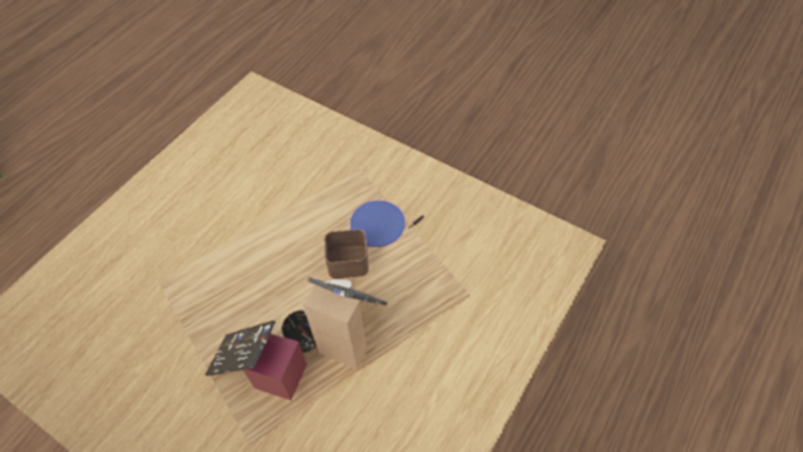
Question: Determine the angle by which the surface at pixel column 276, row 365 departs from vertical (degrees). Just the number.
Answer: 90

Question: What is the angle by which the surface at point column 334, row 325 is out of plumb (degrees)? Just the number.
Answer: 0

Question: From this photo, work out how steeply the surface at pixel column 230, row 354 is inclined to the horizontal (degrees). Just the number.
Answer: 49

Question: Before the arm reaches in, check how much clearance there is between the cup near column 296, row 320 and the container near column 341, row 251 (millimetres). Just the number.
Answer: 88

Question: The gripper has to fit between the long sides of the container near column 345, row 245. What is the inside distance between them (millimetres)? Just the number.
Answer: 60

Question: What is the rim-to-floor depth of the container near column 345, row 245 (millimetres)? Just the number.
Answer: 51

